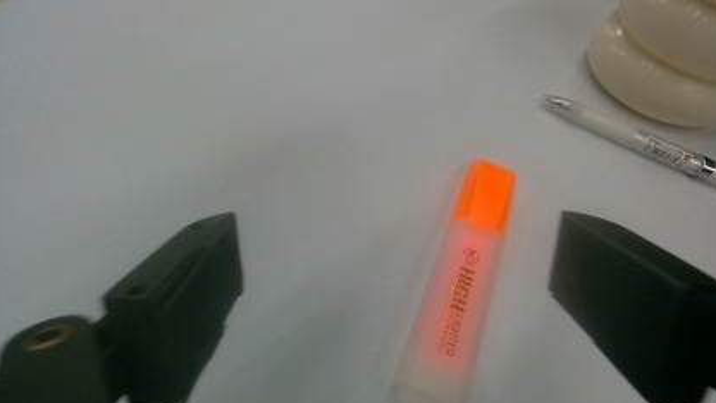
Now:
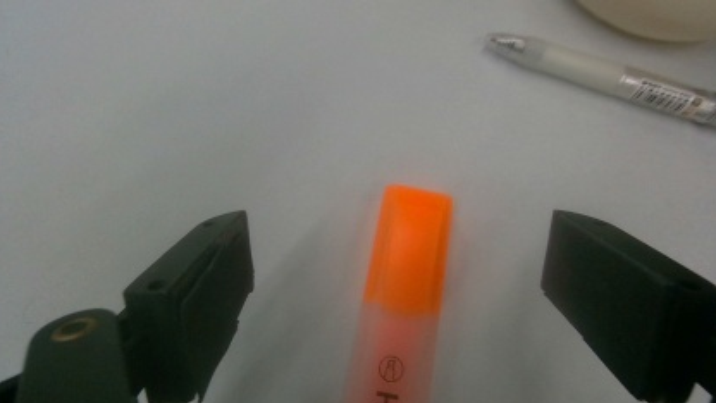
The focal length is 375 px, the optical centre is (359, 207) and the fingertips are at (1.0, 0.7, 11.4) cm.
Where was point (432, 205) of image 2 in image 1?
[504, 174]
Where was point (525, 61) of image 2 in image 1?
[569, 116]
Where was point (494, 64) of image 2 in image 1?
[547, 116]
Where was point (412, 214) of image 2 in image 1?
[490, 175]
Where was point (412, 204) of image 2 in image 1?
[491, 170]
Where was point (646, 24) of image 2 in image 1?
[653, 107]
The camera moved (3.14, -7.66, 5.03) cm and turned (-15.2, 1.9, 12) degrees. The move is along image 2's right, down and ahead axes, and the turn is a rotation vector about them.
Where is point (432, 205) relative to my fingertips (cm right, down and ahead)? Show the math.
In image 1: (504, 174)
Lens distortion: small
With the camera's turn undone = (504, 174) rotated by (15.2, -1.9, -12) degrees = (478, 40)
Shift in y = 40 − 205 = -165 px
Pixels from centre = 40 − 207 = -167 px
Depth = (focal length × move down − pixels from centre × move ahead) ÷ shift = (375 × (-7.66) − (-167) × 5.03) ÷ (-165) = (-2872.5 − (-840.01)) ÷ (-165) = -2032.49 ÷ (-165) = 12.3 cm
Right of the camera = (x − centre x) × depth ÷ focal length = (432 − 359) × 12.3 ÷ 375 = 2.4 cm
Down from the camera = (y − centre y) × depth ÷ focal length = (205 − 207) × 12.3 ÷ 375 = -0.1 cm
From the fingertips = (right, down, depth) − fingertips = (2.4, -0.1, 12.3) − (1.0, 0.7, 11.4) = (1.4, -0.8, 0.9) cm
Would closing now pinch that exact spot? maybe
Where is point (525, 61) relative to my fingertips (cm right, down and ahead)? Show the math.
In image 1: (569, 116)
Lens distortion: small
With the camera's turn undone = (569, 116) rotated by (15.2, -1.9, -12) degrees = (541, -43)
Shift in y = -43 − 61 = -104 px
Pixels from centre = -43 − 207 = -250 px
Depth = (focal length × move down − pixels from centre × move ahead) ÷ shift = (375 × (-7.66) − (-250) × 5.03) ÷ (-104) = (-2872.5 − (-1257.5)) ÷ (-104) = -1615 ÷ (-104) = 15.5 cm
Right of the camera = (x − centre x) × depth ÷ focal length = (525 − 359) × 15.5 ÷ 375 = 6.9 cm
Down from the camera = (y − centre y) × depth ÷ focal length = (61 − 207) × 15.5 ÷ 375 = -6.0 cm
From the fingertips = (right, down, depth) − fingertips = (6.9, -6.0, 15.5) − (1.0, 0.7, 11.4) = (5.9, -6.7, 4.1) cm
Would closing now pinch that exact spot? no
